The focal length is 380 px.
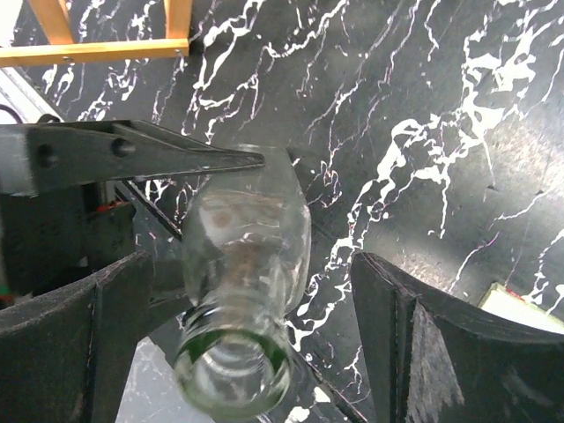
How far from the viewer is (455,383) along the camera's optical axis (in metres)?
0.070

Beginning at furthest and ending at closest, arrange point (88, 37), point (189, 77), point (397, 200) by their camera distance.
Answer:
1. point (88, 37)
2. point (189, 77)
3. point (397, 200)

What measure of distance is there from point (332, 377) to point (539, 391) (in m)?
0.298

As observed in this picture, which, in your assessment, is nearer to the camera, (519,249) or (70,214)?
(70,214)

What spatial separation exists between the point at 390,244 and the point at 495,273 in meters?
0.074

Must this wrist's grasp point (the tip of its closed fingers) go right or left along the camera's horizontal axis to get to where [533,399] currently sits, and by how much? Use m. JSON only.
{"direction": "right", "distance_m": 0.048}

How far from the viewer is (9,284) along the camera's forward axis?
133 mm

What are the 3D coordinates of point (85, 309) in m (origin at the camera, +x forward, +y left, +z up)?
(0.093, 0.049, -0.024)

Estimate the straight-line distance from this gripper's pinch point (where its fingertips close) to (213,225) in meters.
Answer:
0.031

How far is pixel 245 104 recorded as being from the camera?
0.362m

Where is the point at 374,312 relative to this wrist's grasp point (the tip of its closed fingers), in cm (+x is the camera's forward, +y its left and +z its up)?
(-2.8, -4.0, -1.3)

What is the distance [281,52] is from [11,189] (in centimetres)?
27.0

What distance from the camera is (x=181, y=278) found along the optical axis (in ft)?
0.679

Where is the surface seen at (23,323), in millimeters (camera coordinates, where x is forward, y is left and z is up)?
(74, 52, -23)

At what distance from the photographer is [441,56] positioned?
0.917ft

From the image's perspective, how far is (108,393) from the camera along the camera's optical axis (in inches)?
4.20

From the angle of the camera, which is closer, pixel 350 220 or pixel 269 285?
pixel 269 285

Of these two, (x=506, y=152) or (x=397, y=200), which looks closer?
(x=506, y=152)

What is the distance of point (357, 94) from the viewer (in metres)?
0.310

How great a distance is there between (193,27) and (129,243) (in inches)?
10.39

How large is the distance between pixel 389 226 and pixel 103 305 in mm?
239

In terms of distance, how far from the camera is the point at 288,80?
33.9 cm

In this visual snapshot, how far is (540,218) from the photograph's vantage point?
0.253m

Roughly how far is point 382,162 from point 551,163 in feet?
0.358

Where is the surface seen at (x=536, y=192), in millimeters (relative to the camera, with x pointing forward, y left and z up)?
(254, -168, 12)

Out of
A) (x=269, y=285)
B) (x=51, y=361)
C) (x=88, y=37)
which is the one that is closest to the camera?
(x=51, y=361)

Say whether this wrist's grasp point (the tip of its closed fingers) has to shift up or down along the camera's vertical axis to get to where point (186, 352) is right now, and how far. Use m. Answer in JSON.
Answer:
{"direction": "down", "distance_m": 0.024}
